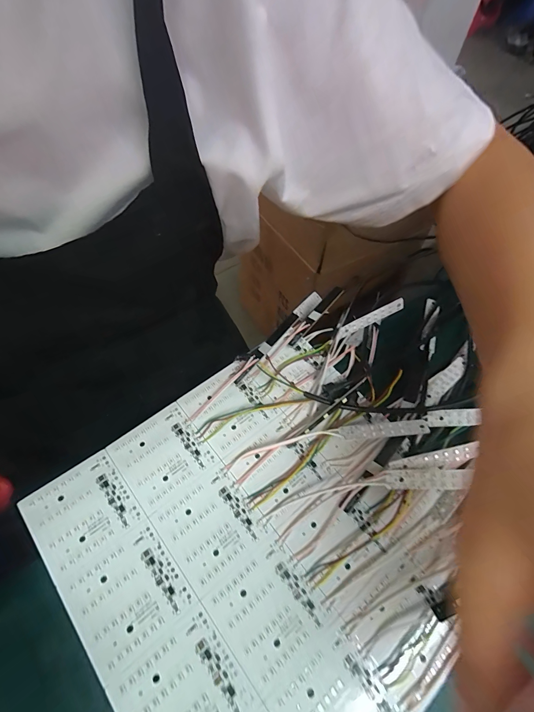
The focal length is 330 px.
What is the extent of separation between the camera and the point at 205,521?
204mm

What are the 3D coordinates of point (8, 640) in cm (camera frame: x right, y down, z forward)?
(-13.8, 15.2, 16.7)

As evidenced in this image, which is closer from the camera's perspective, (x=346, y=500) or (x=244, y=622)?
(x=244, y=622)

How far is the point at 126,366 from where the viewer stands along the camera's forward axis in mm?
321

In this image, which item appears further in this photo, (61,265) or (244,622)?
(61,265)

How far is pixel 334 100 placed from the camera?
0.194 metres

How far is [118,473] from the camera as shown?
216 mm

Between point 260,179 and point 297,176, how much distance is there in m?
0.035

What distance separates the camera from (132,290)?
9.69 inches

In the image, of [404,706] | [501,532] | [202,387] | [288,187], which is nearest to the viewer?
[501,532]

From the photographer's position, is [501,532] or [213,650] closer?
[501,532]

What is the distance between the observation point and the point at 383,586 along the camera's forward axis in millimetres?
190

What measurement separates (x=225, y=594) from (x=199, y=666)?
0.034m

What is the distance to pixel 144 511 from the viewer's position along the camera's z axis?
0.673 ft

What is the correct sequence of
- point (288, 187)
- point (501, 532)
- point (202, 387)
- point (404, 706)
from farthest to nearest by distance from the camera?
point (202, 387) → point (288, 187) → point (404, 706) → point (501, 532)

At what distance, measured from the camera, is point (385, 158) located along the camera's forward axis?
0.221 metres

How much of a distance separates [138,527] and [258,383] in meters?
0.126

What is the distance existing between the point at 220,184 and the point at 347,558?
24.4 centimetres

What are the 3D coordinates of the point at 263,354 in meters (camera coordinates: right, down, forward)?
(-0.003, 0.000, 0.250)

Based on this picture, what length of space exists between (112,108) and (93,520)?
229 mm

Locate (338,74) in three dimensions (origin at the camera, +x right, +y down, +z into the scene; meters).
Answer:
(0.038, -0.148, 0.185)

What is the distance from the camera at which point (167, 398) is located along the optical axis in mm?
333

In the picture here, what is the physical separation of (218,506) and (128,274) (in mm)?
167
